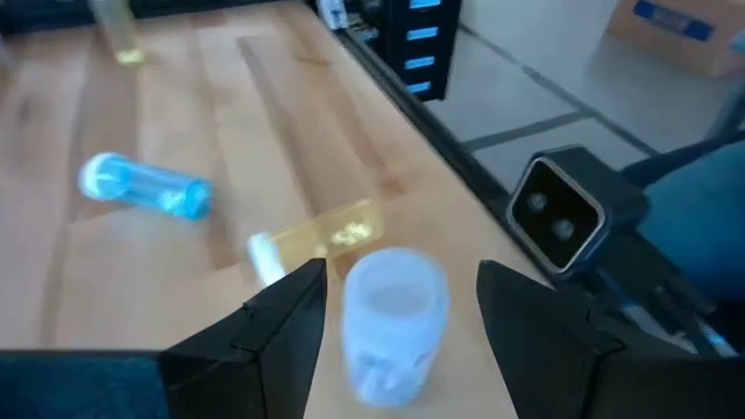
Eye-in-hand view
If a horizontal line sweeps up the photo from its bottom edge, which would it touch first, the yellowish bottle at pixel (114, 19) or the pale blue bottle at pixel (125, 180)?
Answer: the pale blue bottle
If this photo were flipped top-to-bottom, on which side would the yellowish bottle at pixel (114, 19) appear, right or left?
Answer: left
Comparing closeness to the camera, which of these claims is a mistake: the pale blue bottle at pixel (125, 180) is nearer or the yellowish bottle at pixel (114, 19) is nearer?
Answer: the yellowish bottle is nearer
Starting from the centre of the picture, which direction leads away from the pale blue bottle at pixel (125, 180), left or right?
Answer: right
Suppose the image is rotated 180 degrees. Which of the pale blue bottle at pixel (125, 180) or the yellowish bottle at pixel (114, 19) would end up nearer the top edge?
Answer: the pale blue bottle
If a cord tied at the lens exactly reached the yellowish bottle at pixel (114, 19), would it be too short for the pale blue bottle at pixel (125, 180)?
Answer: no
